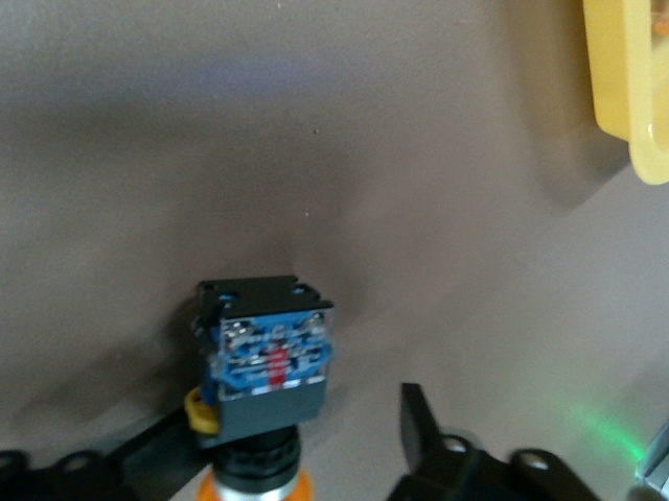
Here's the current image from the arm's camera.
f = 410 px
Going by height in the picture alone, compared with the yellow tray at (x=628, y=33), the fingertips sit lower.
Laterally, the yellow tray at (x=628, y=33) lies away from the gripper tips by 4.5 inches right.
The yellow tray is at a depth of 5.7 inches.
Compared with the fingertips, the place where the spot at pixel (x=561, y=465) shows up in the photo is lower.
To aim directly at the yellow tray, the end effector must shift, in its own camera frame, up.
